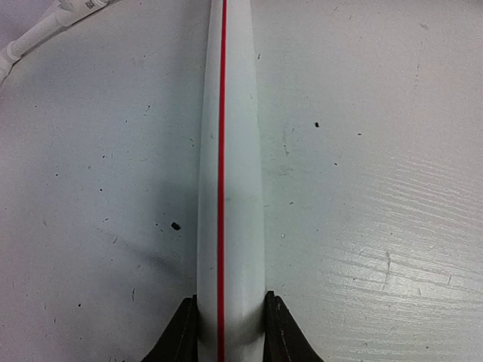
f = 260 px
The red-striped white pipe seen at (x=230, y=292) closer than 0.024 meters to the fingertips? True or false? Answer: True
